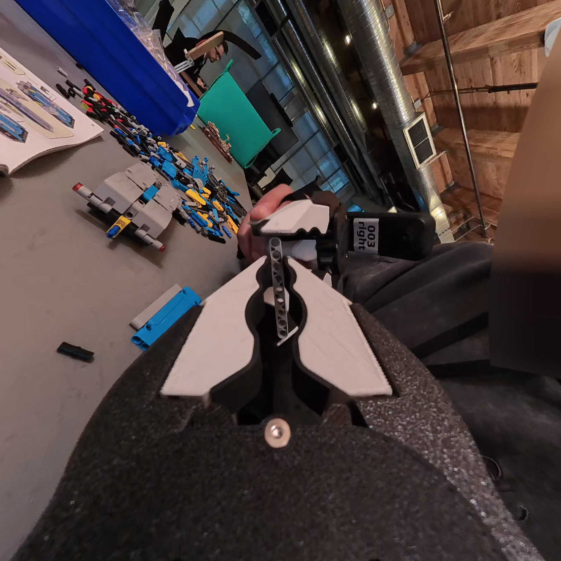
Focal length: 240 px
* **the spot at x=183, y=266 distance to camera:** 276 mm
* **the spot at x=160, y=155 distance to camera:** 418 mm
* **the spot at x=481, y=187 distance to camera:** 3836 mm
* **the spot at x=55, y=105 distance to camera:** 259 mm
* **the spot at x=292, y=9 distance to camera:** 4008 mm
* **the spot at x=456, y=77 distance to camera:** 3117 mm
